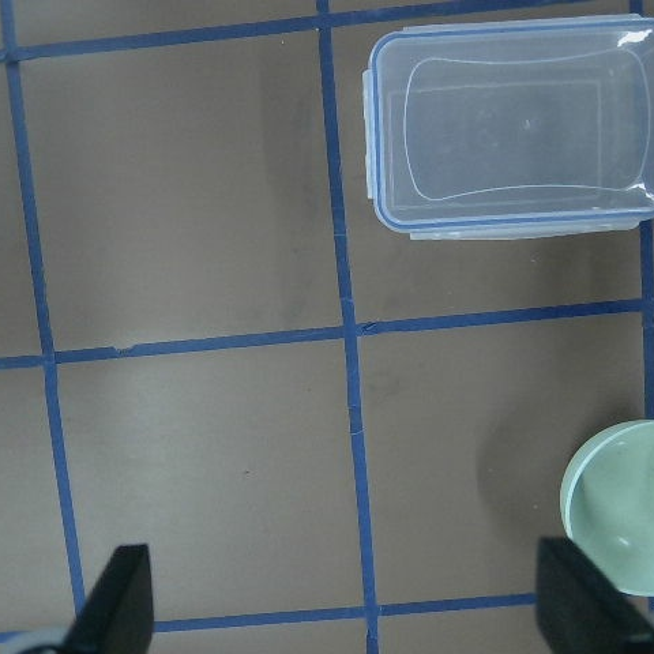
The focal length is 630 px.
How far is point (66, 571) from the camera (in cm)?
53.2
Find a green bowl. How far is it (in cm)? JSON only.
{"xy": [642, 491], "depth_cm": 51.3}
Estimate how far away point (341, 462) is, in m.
0.519
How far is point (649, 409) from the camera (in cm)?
51.0
